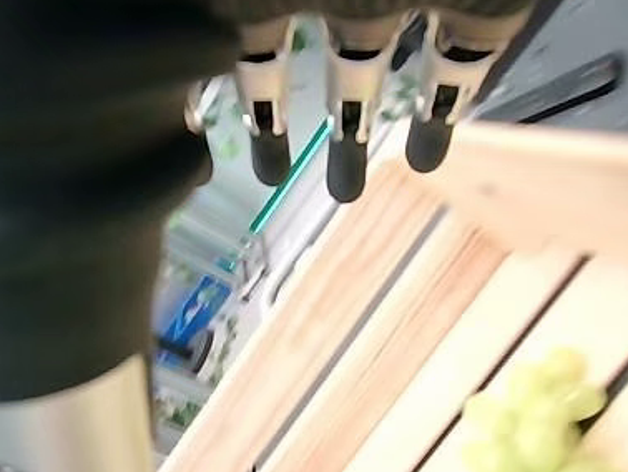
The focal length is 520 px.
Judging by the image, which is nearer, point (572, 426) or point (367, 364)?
point (572, 426)

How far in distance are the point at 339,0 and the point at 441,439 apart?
320 mm

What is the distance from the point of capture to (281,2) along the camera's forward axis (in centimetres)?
7.7

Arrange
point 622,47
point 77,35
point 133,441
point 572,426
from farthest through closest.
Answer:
point 622,47 > point 572,426 > point 133,441 > point 77,35

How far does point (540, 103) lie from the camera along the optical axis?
0.48m

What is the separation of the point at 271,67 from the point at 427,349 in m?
0.29

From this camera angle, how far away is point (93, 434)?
7.1 centimetres

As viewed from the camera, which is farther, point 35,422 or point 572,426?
point 572,426

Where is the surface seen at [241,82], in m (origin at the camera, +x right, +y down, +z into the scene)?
(-0.018, -0.038, 0.137)

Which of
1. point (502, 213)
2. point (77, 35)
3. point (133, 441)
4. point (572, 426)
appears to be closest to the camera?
point (77, 35)

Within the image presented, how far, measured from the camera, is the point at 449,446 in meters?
0.33

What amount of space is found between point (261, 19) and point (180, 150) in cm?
2.7

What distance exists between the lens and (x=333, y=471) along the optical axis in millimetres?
389

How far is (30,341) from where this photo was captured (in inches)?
2.41

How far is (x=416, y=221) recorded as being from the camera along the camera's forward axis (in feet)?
1.15

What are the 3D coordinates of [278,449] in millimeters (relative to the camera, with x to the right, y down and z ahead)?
(-26, 159, 374)

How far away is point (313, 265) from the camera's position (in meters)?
0.34

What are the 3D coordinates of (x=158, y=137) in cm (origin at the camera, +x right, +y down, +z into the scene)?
(-1.8, -1.1, 6.0)

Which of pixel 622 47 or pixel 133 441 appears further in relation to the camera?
pixel 622 47

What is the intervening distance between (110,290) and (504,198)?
27.5 cm

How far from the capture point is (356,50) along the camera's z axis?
0.459ft

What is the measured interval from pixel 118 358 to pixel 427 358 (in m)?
0.34

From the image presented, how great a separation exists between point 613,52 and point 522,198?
233 mm
